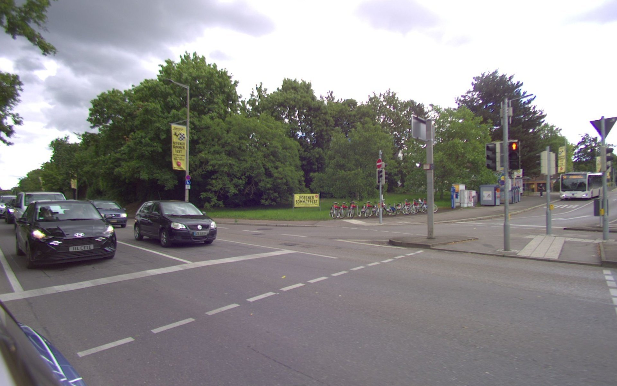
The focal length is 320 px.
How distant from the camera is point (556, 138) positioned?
76618 millimetres

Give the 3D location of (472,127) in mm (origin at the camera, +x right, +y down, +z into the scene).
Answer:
(17764, -6605, 33718)

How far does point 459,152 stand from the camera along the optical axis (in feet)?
103

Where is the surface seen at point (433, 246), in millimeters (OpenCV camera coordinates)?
(4076, 1668, 10048)

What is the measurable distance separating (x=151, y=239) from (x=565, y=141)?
93.5 meters

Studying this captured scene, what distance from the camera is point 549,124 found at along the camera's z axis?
7706cm

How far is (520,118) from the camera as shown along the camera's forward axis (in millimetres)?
42818

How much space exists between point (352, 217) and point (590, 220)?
13.0 m

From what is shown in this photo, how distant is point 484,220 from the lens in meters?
18.9

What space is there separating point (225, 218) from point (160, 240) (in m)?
14.1

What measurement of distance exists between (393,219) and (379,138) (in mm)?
9721

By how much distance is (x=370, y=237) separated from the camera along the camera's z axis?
12.9m

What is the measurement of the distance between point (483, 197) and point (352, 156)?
12656 millimetres

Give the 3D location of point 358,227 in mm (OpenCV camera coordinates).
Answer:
(2873, 1836, 16838)

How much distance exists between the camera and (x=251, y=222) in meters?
20.3

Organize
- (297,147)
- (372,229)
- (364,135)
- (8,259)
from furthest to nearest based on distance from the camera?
(297,147), (364,135), (372,229), (8,259)

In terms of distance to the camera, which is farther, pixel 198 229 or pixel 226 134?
pixel 226 134

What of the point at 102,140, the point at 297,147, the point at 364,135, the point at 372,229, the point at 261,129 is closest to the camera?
the point at 372,229

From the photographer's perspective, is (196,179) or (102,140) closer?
(196,179)

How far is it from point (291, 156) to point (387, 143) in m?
9.49

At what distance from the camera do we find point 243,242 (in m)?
11.2

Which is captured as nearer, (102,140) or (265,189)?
(265,189)

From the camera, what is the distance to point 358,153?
2706 centimetres
